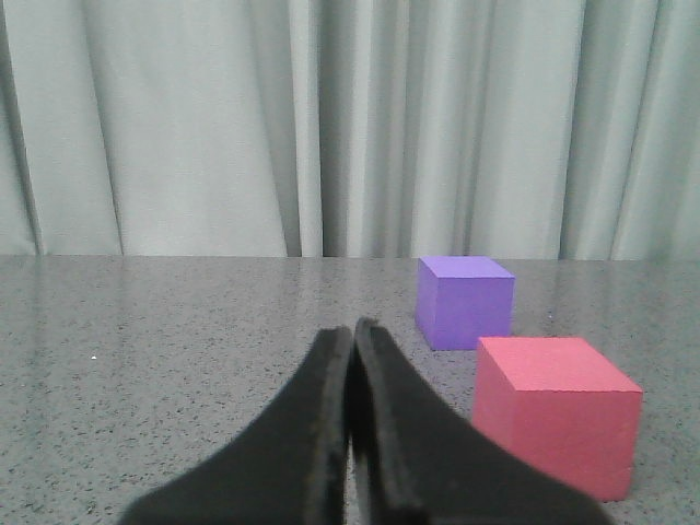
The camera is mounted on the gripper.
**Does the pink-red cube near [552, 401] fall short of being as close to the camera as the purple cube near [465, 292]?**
no

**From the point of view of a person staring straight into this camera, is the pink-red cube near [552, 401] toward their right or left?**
left

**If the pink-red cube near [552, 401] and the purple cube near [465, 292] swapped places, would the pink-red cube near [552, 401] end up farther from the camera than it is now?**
yes

